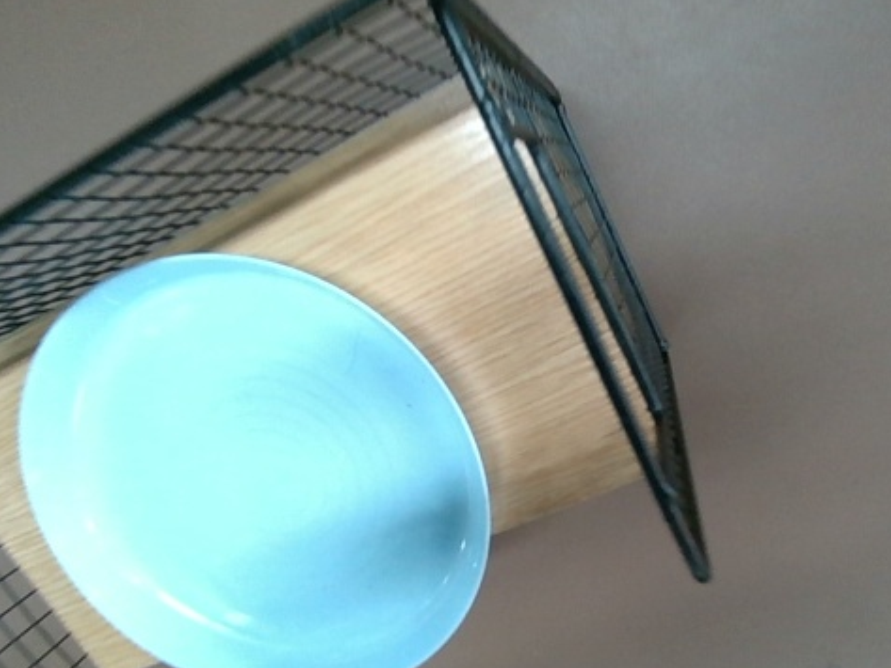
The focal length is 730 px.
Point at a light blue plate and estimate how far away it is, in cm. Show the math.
Pixel: (253, 475)
Edges: (79, 301), (432, 654)
Size in the image = √((432 - 79)² + (654 - 301)²) = 499 px
Actual size ≈ 18.5 cm
Distance = focal length · actual size / size in the image = 730 · 18.5 / 499 = 27.1 cm
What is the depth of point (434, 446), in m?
0.277
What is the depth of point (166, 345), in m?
0.274
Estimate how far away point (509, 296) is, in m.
0.258
